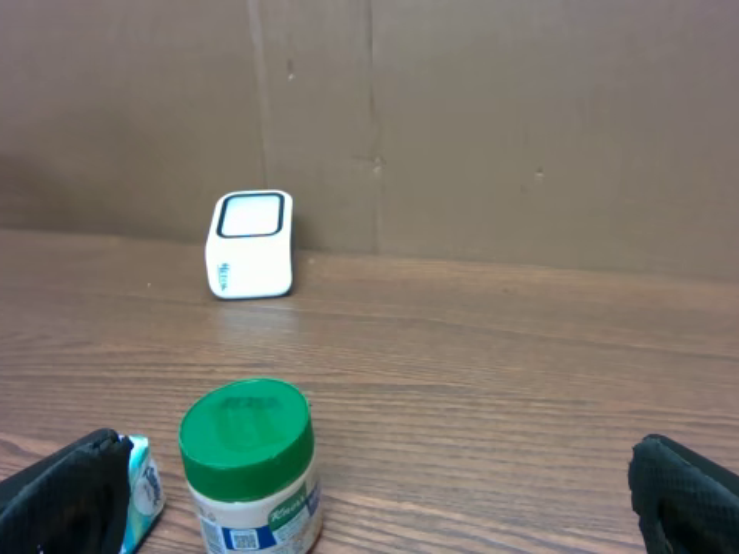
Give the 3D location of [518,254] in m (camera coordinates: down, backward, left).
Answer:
(-0.028, -0.609, -0.184)

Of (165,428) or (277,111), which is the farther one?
(277,111)

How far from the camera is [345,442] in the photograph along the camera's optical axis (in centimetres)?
35.6

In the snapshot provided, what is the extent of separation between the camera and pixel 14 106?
28.77 inches

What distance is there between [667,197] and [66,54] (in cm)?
77.0

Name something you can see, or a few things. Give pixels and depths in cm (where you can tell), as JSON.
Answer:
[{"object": "jar", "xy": [248, 468], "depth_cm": 23.0}, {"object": "scanner", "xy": [253, 242], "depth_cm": 54.3}, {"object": "cardboard wall", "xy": [598, 137], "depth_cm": 53.0}, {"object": "packet", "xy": [139, 490]}]

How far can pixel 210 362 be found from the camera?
45.0 cm

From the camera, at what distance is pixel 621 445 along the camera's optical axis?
33.7 cm

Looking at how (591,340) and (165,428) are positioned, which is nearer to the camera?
(165,428)

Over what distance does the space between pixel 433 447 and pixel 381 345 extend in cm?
13.4

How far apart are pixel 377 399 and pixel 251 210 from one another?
0.964 feet

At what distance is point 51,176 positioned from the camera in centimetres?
76.5

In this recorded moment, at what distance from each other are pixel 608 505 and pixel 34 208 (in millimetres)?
874

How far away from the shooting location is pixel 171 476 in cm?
33.5

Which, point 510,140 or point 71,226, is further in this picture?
point 71,226

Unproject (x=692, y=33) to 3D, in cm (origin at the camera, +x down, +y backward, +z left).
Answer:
(-23.8, -46.8, -31.5)

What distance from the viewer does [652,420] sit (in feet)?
1.171

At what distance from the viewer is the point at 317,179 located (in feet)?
2.103
